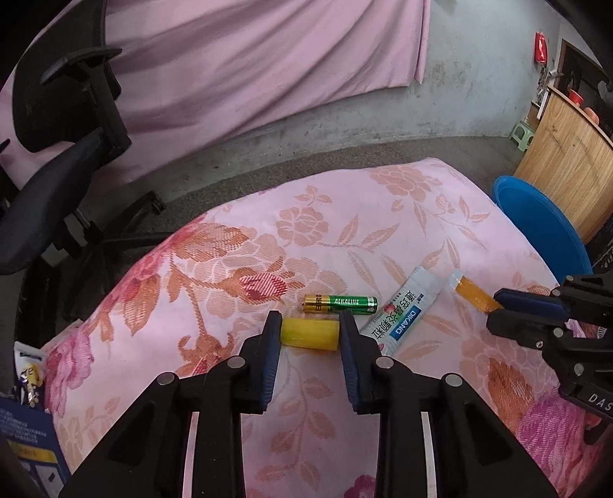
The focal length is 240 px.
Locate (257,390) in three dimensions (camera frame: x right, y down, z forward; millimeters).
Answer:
(-16, 43, 67)

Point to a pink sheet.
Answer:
[249,58]

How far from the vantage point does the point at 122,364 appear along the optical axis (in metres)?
0.095

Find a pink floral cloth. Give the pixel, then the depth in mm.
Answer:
(345, 215), 162 mm

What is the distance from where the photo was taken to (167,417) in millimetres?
47

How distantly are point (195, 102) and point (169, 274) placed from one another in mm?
749

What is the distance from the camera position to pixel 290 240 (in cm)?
14.9

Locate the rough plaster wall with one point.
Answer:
(478,76)

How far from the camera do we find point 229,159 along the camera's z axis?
89.5 centimetres

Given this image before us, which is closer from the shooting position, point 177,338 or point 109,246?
point 177,338

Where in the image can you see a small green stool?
[522,132]

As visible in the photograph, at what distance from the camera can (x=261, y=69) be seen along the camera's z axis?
59.4 cm

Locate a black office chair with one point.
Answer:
(65, 126)

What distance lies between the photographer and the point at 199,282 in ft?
0.420

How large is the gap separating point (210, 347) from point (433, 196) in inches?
8.00

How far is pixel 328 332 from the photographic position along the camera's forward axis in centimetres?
10.6

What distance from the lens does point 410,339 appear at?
0.114 m

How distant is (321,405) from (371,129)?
127.2cm

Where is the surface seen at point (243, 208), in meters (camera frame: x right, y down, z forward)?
(-0.046, -0.036, 0.163)

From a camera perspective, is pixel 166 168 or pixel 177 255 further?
pixel 166 168

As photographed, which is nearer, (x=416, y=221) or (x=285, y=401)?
(x=285, y=401)

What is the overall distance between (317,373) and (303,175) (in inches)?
38.35
